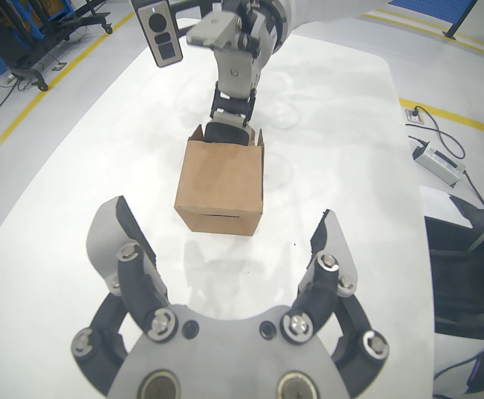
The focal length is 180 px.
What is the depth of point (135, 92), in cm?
35.0
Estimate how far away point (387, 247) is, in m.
0.232
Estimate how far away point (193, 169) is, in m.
0.178
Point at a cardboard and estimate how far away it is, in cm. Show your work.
Location: (219, 193)
Opposite edges: (180, 176), (262, 184)
Size in pixels = √((262 - 180)² + (184 - 176)²) = 82 px
Actual size ≈ 7.9 cm
Distance from the camera = focal length × actual size / size in pixels = 180 × 7.9 / 82 = 17.3 cm
